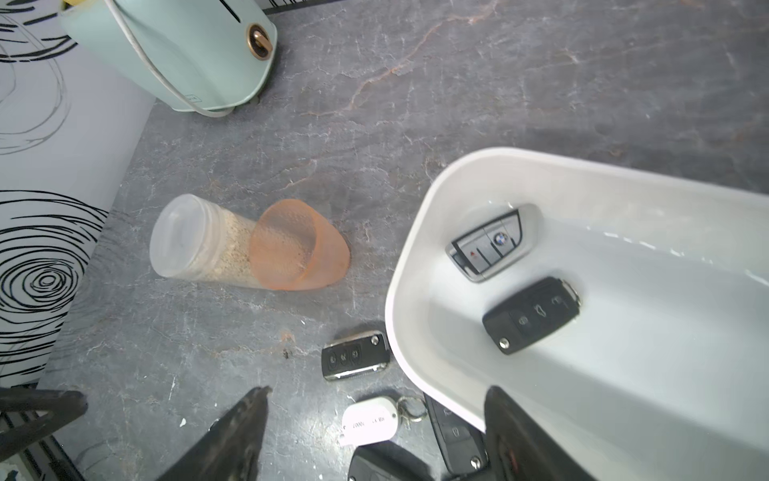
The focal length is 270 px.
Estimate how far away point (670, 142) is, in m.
0.207
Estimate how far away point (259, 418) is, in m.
0.087
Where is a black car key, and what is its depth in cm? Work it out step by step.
Location: (538, 309)
Edge pixels: (492, 338), (572, 289)
Size in the image = √((572 − 492)² + (338 − 289)²) = 94 px
Physical size ≈ 6.6 cm
Depth = focal length × physical size / size in the image = 270 × 6.6 / 94 = 19.0 cm
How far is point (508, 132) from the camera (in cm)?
25.7
